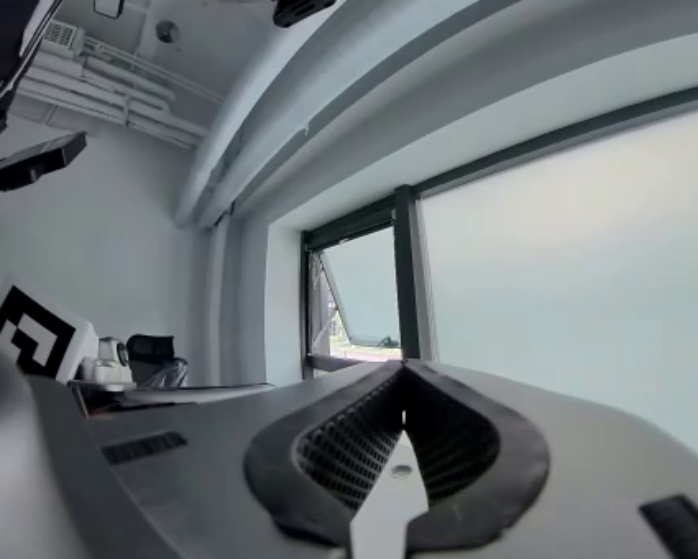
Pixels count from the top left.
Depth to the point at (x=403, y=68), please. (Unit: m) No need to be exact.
0.65 metres.

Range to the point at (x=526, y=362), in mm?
738 millimetres.

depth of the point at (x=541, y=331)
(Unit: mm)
701 millimetres.

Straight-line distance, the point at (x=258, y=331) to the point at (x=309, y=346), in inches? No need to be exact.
13 inches.

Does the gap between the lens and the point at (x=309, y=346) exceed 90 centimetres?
Yes.

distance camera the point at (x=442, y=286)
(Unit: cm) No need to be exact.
100 centimetres.

